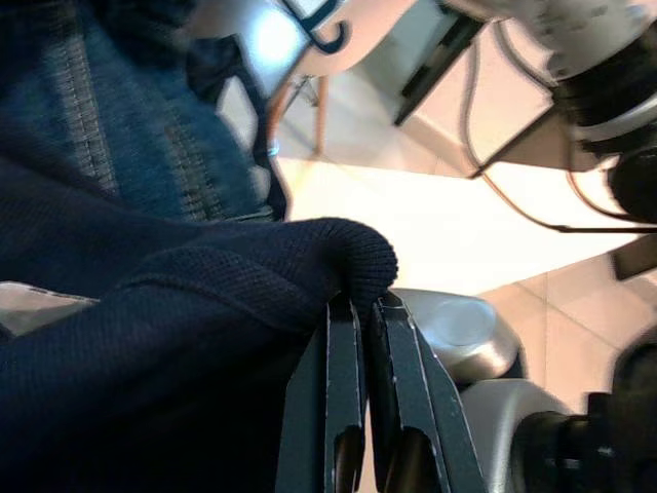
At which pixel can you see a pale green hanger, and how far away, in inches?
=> can't see any pale green hanger
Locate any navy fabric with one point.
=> <204, 308>
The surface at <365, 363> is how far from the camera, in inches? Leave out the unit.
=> 3.2
